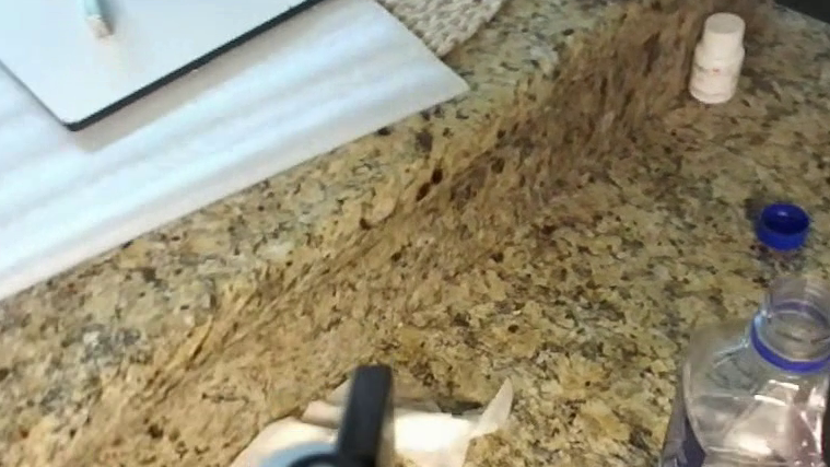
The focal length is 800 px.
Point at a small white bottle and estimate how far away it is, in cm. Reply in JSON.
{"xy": [717, 61], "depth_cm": 56.8}
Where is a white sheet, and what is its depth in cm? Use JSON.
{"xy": [88, 197], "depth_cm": 38.7}
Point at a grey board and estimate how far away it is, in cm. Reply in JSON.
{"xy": [166, 1], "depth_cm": 48.8}
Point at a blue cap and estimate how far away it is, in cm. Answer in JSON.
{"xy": [784, 228], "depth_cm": 50.9}
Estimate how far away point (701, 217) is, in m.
0.534
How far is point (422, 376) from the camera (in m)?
0.468
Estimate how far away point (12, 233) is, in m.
0.378
